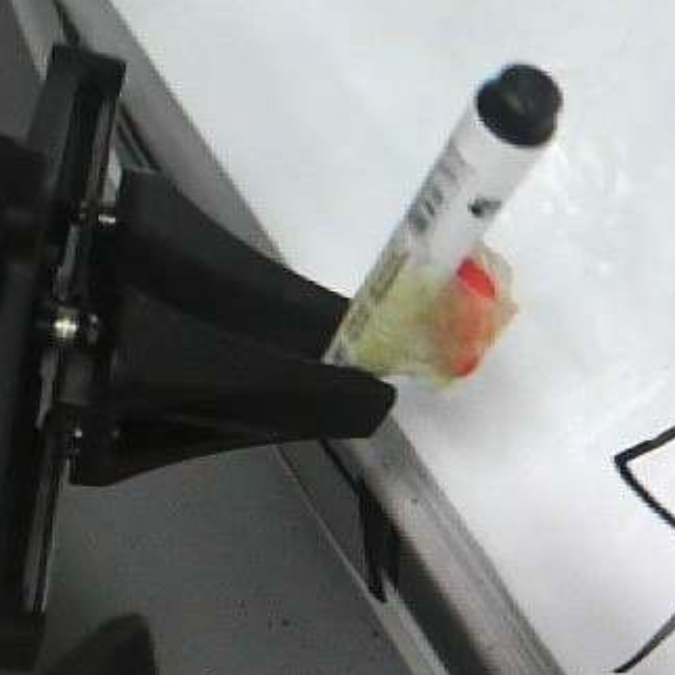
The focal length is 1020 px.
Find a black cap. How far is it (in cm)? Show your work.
Pixel: (518, 105)
Edge pixels: (494, 134), (551, 77)
Size in the image = √((551 − 494)² + (134 − 77)²) = 81 px
Real size ≈ 1.4 cm
Depth = focal length × real size ÷ size in the image = 1020 × 1.4 ÷ 81 = 17.6 cm
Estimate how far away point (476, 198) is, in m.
0.19
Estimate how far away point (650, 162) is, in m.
0.29
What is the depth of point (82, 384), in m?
0.20
